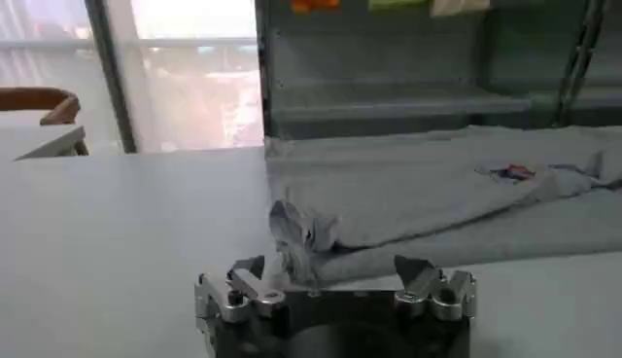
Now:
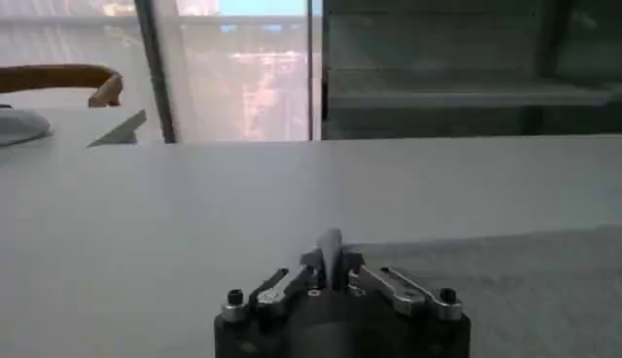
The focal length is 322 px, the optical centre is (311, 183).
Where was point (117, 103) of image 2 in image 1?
[71, 122]
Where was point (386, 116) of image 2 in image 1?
[339, 127]
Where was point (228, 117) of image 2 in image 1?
[190, 133]
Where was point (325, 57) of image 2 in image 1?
[264, 74]
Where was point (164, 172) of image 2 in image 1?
[81, 178]
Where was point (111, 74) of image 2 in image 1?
[67, 96]
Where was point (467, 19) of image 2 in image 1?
[407, 37]
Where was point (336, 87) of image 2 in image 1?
[281, 101]
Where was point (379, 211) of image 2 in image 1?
[255, 201]
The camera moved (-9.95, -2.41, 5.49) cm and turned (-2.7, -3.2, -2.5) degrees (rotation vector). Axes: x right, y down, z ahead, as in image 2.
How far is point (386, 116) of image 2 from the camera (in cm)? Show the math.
Same point in image 1: (339, 127)
Lens distortion: small
With the camera's turn undone = (339, 127) rotated by (2.7, 3.2, 2.5) degrees = (360, 112)
Shift in x = 360 − 386 = -26 px
Pixels from centre = 360 − 311 = 49 px
Depth = (focal length × move right − pixels from centre × move ahead) / shift = (322 × (-9.95) − 49 × 5.49) / (-26) = (-3203.9 − 269.01) / (-26) = -3472.91 / (-26) = 133.6 cm
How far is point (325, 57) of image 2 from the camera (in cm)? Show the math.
Same point in image 1: (264, 74)
Lens distortion: small
With the camera's turn undone = (264, 74) rotated by (2.7, 3.2, 2.5) degrees = (287, 56)
Shift in x = 287 − 325 = -38 px
Pixels from centre = 287 − 311 = -24 px
Depth = (focal length × move right − pixels from centre × move ahead) / shift = (322 × (-9.95) − (-24) × 5.49) / (-38) = (-3203.9 − (-131.76)) / (-38) = -3072.14 / (-38) = 80.8 cm
